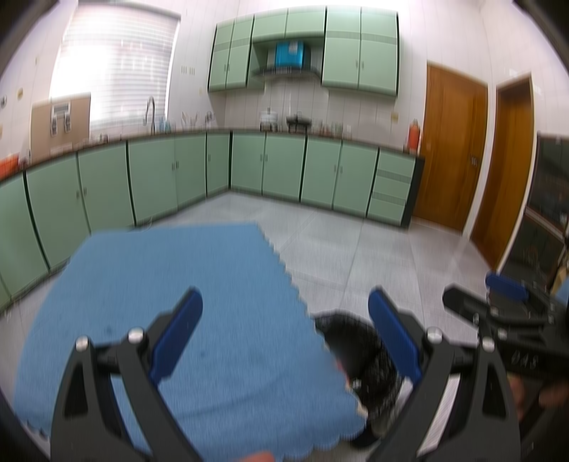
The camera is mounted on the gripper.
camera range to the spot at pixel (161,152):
5.1 ft
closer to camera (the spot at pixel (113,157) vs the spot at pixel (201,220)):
The spot at pixel (113,157)
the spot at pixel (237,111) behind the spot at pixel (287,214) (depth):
2.1 ft
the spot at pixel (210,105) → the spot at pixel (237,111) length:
1.4 ft
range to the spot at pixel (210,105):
8.3 ft
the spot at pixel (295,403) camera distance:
0.7 ft
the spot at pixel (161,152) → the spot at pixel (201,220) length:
2.4 ft
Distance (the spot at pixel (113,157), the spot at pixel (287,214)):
5.5 ft
